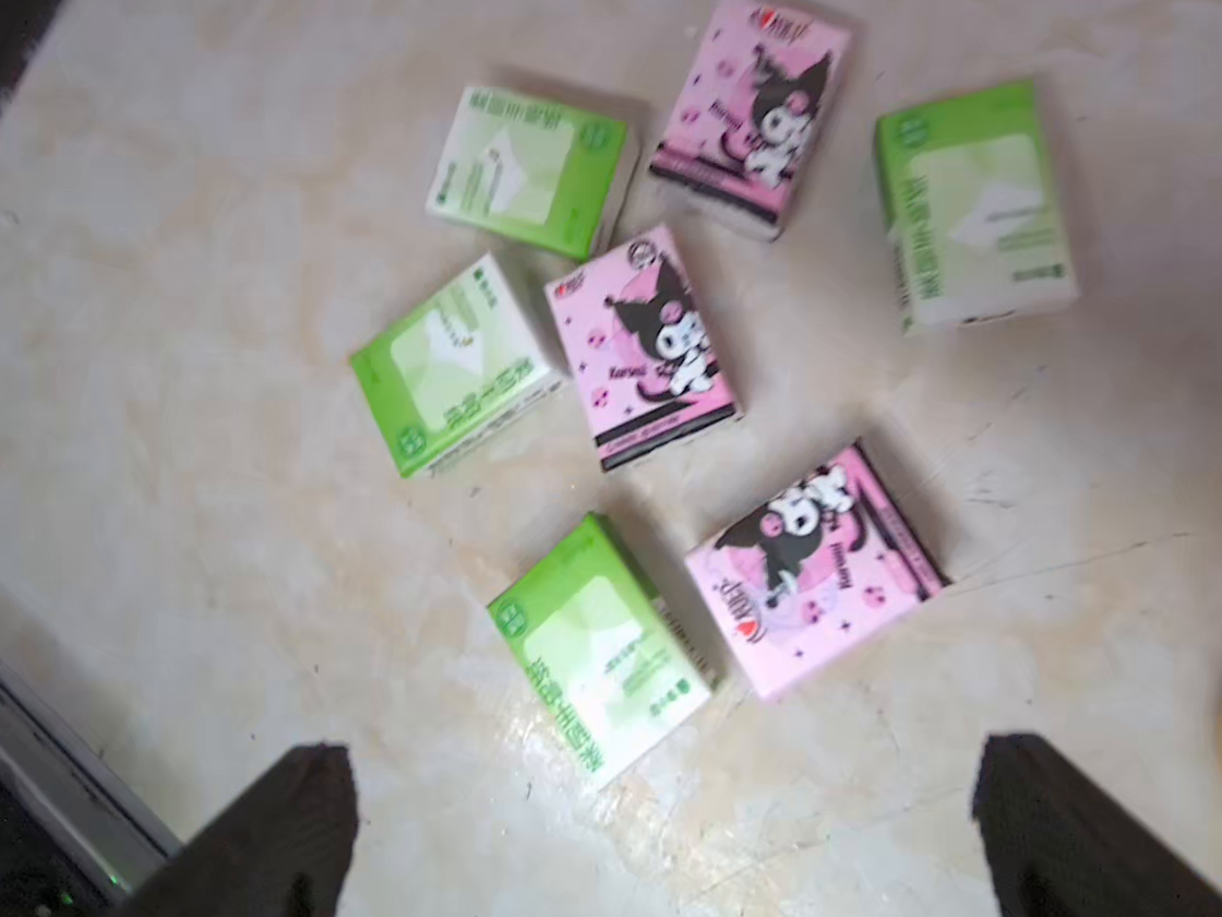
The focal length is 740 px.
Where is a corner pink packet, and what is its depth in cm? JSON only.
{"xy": [653, 384], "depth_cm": 26.7}
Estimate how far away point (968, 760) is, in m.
0.253
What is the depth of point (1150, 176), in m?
0.265
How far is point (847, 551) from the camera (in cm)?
24.5
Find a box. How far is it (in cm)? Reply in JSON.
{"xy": [972, 212], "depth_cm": 24.9}
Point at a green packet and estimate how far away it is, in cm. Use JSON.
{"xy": [609, 662], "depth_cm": 25.6}
